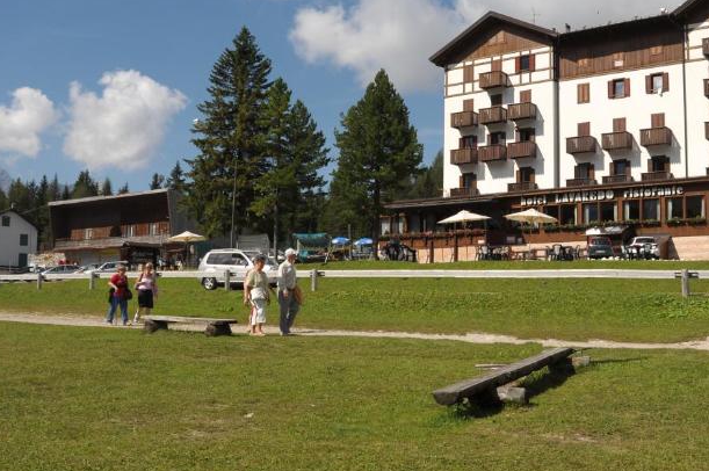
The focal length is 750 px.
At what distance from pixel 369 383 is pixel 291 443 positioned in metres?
3.25

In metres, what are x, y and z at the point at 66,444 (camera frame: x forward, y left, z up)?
(7.13, 2.56, -1.88)

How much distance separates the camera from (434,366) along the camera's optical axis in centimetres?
1163

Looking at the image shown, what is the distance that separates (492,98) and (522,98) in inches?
111

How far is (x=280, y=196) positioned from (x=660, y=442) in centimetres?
6921

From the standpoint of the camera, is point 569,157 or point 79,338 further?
point 569,157

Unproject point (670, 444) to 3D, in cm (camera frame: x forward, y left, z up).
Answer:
(658, -284, -189)

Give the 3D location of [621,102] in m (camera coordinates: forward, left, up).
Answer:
(55.58, -20.32, 10.14)

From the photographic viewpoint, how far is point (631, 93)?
55.2 metres

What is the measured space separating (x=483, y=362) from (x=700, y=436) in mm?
5318

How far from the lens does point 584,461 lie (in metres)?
6.21

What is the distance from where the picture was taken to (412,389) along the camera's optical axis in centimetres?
967

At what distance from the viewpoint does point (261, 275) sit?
1829 centimetres

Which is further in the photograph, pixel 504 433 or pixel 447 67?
pixel 447 67

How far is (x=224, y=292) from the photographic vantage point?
33.1 m

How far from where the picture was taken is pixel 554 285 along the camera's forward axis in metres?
27.4

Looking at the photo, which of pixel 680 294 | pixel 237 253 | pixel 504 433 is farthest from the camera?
pixel 237 253

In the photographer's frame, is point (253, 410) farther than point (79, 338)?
No

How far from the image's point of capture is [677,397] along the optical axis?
8.64 meters

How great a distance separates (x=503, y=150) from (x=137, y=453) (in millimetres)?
55303

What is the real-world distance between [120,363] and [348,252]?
150ft

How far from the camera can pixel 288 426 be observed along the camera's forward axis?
7775 millimetres

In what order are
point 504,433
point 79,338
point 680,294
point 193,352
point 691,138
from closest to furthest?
1. point 504,433
2. point 193,352
3. point 79,338
4. point 680,294
5. point 691,138
